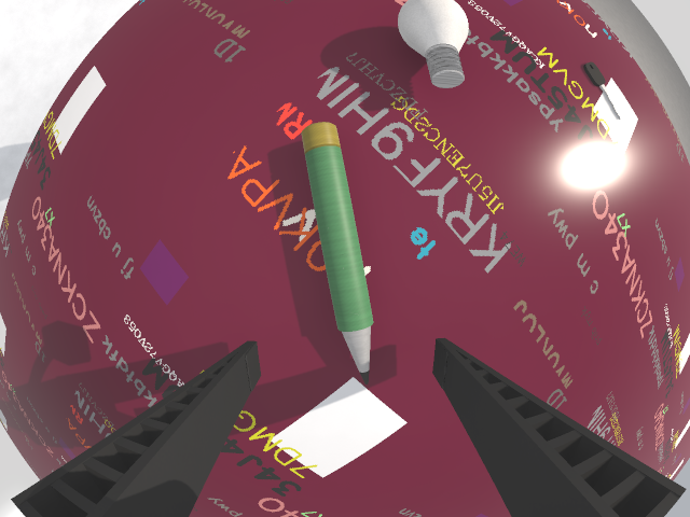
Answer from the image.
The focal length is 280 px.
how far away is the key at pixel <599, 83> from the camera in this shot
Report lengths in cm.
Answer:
It's roughly 11.6 cm from the lens.
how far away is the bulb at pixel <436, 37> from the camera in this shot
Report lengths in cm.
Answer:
It's roughly 9.5 cm from the lens.
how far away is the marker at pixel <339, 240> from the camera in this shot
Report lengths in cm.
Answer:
It's roughly 11.2 cm from the lens.
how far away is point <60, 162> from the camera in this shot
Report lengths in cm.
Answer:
It's roughly 12.6 cm from the lens.
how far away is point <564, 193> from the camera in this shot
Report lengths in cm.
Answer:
It's roughly 12.6 cm from the lens.
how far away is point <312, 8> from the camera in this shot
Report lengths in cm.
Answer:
It's roughly 12.0 cm from the lens.
